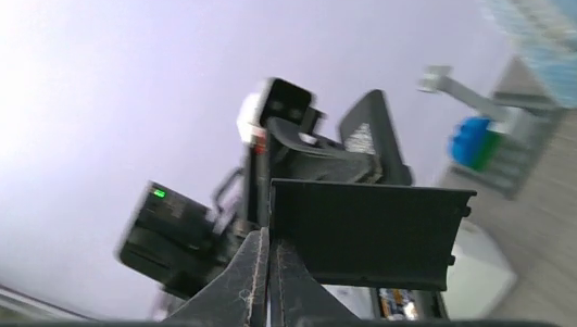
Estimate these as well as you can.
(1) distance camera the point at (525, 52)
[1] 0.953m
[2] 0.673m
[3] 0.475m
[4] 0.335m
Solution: 3
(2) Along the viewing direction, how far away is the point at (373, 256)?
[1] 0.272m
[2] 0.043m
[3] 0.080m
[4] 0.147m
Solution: 4
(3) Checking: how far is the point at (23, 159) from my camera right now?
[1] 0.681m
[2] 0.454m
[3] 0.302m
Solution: 1
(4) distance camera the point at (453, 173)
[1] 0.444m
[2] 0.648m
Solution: 2
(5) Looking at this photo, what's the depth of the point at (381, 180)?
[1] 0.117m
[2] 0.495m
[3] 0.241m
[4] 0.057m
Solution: 3
